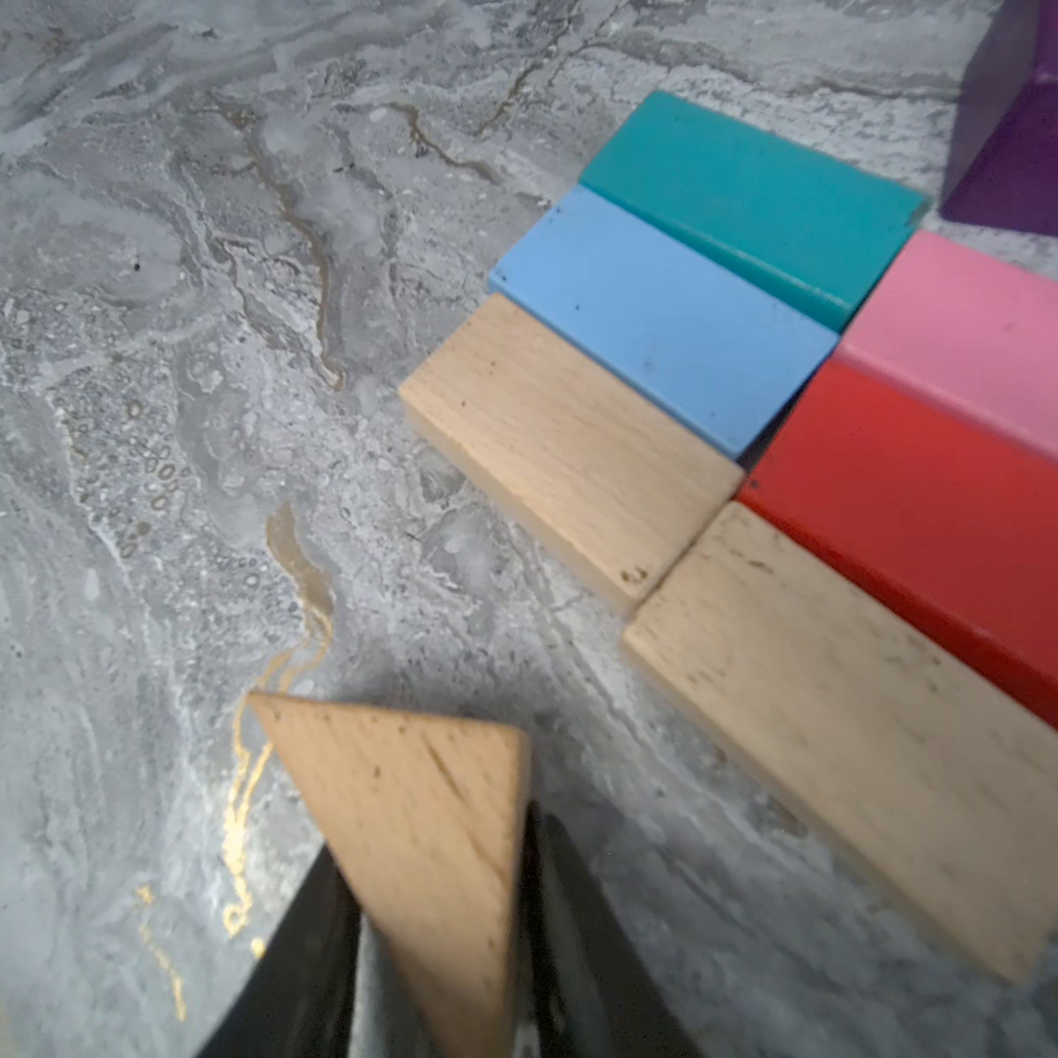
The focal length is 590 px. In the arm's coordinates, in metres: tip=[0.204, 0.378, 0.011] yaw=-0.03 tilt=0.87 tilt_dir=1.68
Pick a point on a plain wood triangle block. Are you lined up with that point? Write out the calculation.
Plain wood triangle block: at (426, 825)
Spot straight below the gripper: (454, 854)
Offset right in the image ≈ 0.000 m
Offset up in the image ≈ 0.005 m
Image right, in the arm's axes = (cos(yaw), sin(yaw)) = (cos(-0.03), sin(-0.03)) = (1.000, -0.030)
Image up, in the arm's axes = (-sin(yaw), cos(yaw)) = (0.030, 1.000)
Move = offset right × image right + offset up × image up = 0.000 × (1.000, -0.030) + 0.005 × (0.030, 1.000) = (0.000, 0.005) m
New position = tip + move = (0.204, 0.378) + (0.000, 0.005) = (0.204, 0.383) m
Length of the move = √(0.000² + 0.005²) = 0.005 m
Lined up (within 0.02 m)? 0.005 < 0.02, so yes
